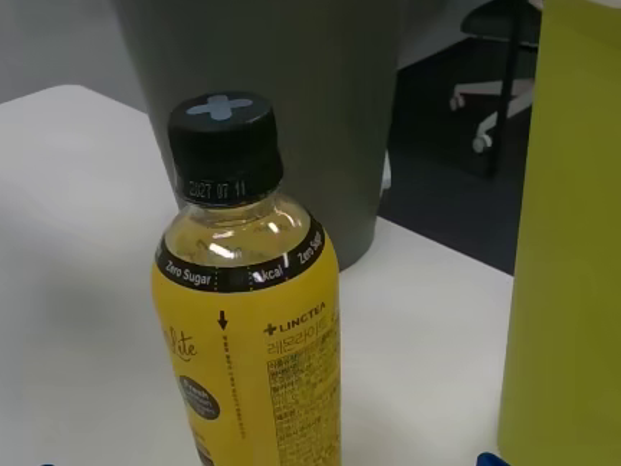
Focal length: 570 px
(1) Which has less clearance from the photo's bottom edge, the bottle @ column 246, row 299 or the black cap @ column 226, row 150?
a. the bottle
b. the black cap
Solution: a.
(2) When carrying the black cap @ column 226, row 150 past obstacles, does the arm need less clearance than with the bottle @ column 246, row 299?
a. yes
b. no
Solution: a.
